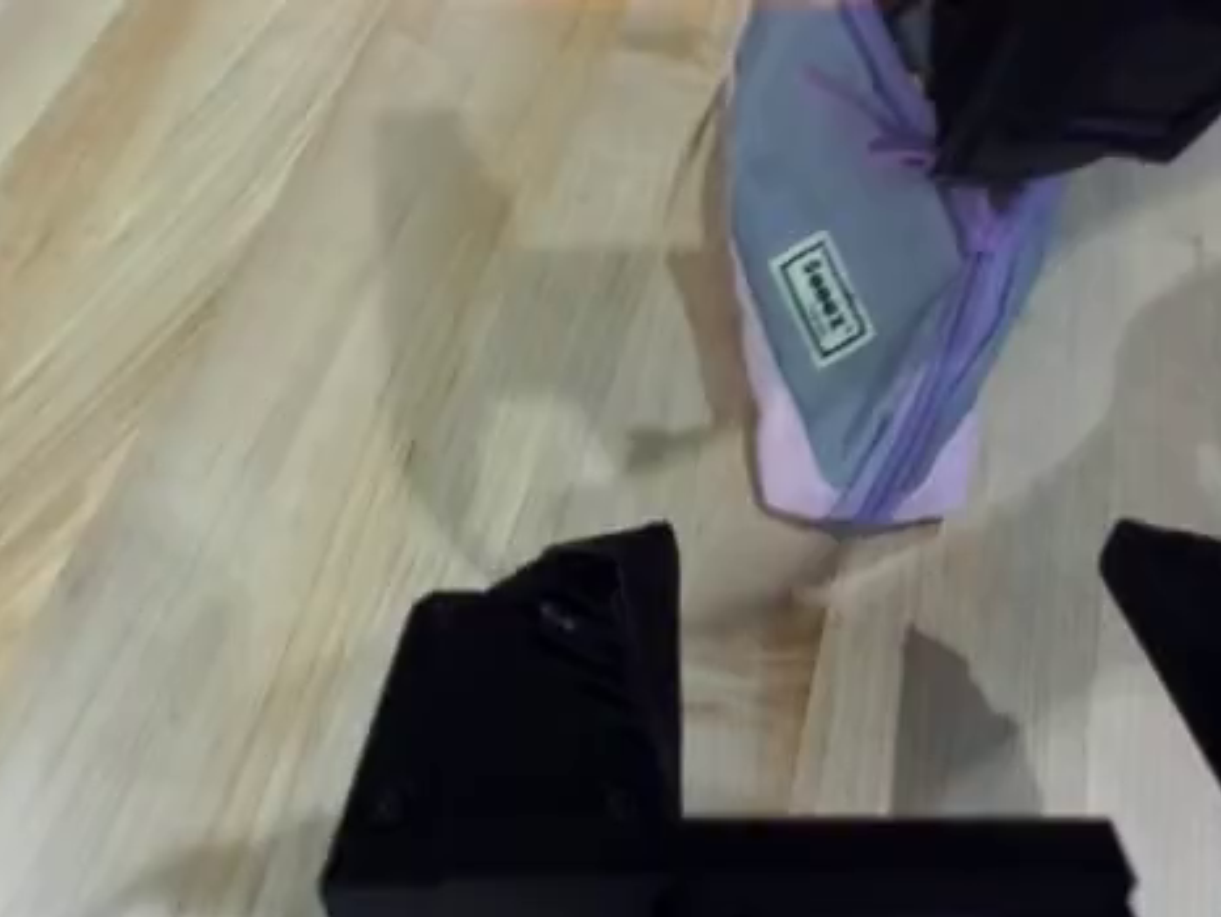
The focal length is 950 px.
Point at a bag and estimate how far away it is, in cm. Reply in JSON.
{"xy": [889, 258], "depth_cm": 28.1}
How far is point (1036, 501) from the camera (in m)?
0.34
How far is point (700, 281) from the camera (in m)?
0.35
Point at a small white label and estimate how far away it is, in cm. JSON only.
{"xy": [808, 271], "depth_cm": 29.8}
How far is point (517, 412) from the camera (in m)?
0.32
